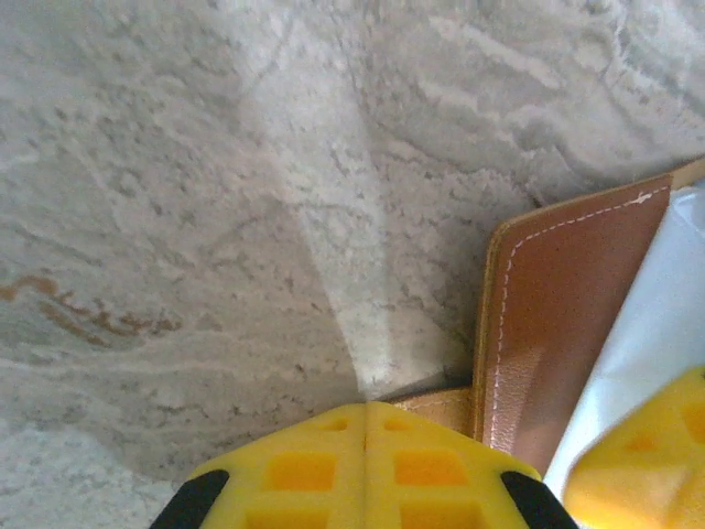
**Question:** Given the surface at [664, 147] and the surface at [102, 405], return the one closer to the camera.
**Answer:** The surface at [102, 405]

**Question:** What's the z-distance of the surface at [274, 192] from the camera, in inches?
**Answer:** Approx. 2.7in

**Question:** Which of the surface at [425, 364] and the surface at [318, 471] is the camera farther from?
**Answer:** The surface at [425, 364]

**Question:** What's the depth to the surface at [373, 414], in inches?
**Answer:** Approx. 3.2in

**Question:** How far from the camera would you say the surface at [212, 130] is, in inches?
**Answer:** Approx. 2.5in

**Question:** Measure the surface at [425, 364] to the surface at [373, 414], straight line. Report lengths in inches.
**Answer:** Approx. 0.8in

